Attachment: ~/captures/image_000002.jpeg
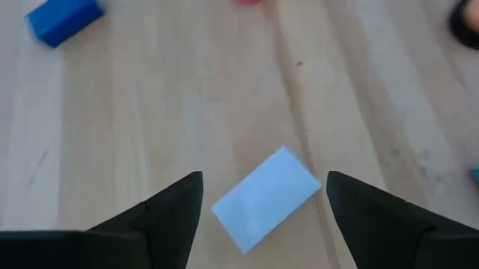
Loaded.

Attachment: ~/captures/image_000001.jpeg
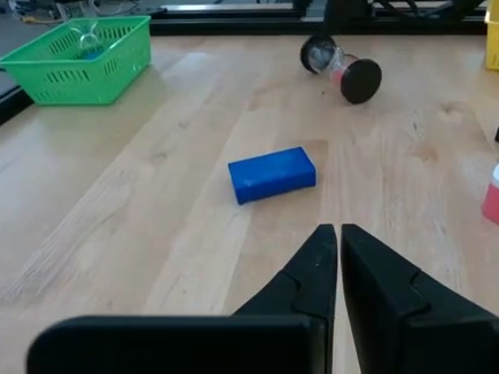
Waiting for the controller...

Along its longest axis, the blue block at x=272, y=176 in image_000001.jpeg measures 62 millimeters.
